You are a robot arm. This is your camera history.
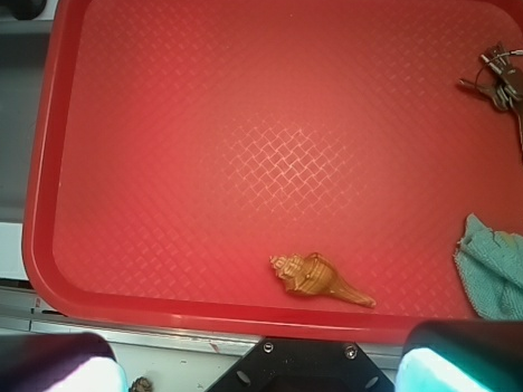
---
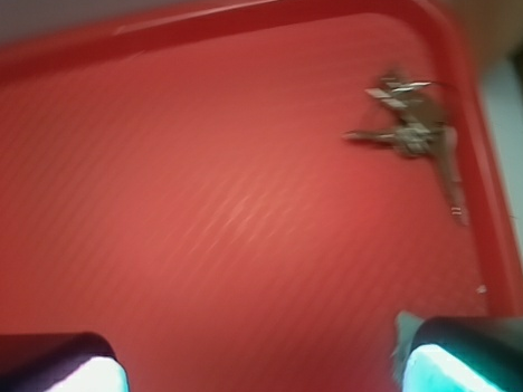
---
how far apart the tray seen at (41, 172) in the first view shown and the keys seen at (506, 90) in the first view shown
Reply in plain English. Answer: I get 38.0 cm.
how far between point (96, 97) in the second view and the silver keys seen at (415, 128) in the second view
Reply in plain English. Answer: Straight line: 20.5 cm.
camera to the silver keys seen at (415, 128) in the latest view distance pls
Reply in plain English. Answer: The depth is 22.5 cm.
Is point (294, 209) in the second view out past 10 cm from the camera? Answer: Yes
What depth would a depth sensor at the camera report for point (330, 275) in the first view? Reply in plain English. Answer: Approximately 26.7 cm.
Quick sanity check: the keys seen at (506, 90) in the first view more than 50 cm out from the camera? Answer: No
